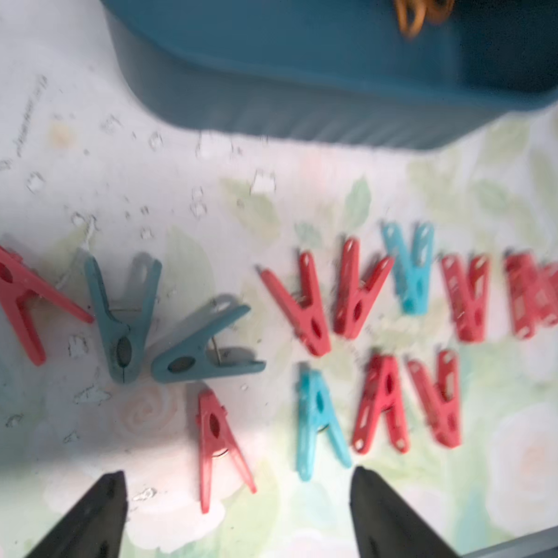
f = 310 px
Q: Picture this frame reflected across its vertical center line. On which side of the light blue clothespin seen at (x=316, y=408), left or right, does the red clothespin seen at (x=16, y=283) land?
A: right
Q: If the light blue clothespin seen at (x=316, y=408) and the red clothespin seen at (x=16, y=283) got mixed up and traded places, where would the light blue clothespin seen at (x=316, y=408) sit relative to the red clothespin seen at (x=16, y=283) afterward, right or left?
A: left
